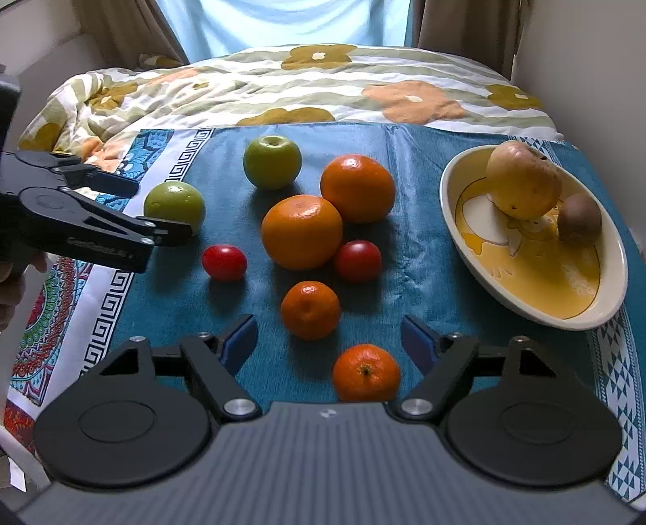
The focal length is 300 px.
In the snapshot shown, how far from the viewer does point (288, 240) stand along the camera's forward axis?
19.7 cm

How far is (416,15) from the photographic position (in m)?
1.034

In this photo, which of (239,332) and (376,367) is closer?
(239,332)

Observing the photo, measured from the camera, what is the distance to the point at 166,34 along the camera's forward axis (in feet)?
3.656

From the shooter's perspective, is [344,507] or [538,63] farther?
[538,63]

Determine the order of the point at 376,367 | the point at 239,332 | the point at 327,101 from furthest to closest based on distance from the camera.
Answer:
the point at 327,101 > the point at 376,367 > the point at 239,332

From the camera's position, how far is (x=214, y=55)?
1.292 meters

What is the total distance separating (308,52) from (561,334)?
118.6cm

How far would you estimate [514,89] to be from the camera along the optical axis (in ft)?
2.648

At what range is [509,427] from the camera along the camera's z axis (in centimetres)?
4.4

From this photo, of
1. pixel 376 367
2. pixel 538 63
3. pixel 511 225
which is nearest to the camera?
pixel 376 367

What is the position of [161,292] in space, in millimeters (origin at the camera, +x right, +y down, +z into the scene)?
(-133, 35, 216)

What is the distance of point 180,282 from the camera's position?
22.1cm

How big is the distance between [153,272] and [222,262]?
0.257ft

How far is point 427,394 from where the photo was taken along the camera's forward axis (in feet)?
0.205

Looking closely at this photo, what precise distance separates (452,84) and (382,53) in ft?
1.032

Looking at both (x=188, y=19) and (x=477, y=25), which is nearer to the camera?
(x=477, y=25)

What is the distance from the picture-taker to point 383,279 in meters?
0.215

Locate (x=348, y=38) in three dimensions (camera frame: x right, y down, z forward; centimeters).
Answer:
(10.8, -105.9, 124.1)

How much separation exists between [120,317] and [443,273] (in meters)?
0.259

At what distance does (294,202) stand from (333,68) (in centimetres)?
90.5

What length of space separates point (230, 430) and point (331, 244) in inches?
6.26

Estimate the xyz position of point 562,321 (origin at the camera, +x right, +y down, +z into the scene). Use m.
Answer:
(0.154, 0.047, 0.148)
